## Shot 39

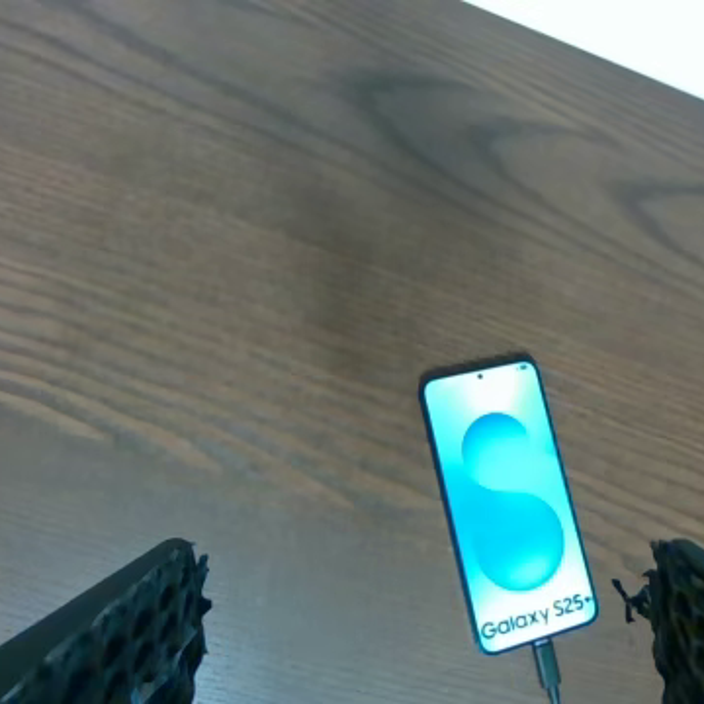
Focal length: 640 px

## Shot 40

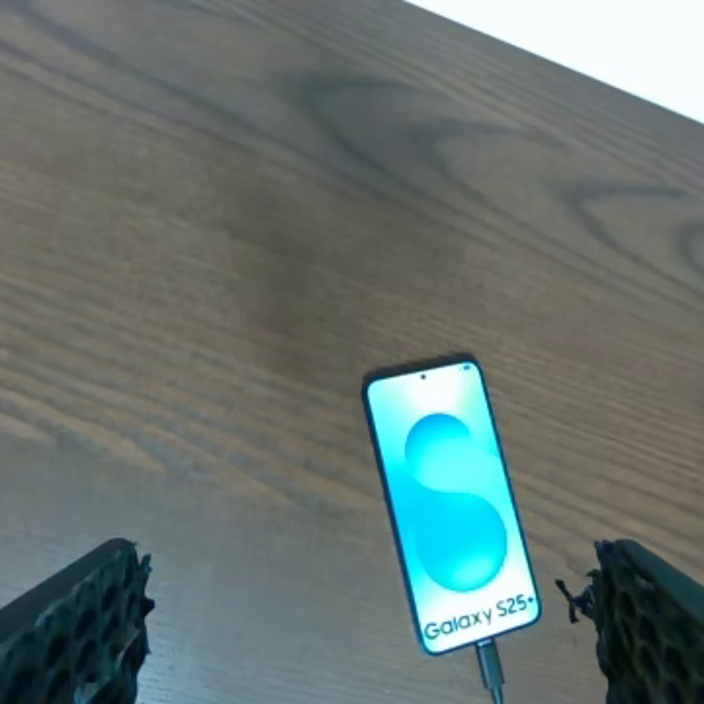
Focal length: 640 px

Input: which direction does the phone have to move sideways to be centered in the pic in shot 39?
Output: left
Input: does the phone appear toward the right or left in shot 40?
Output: right
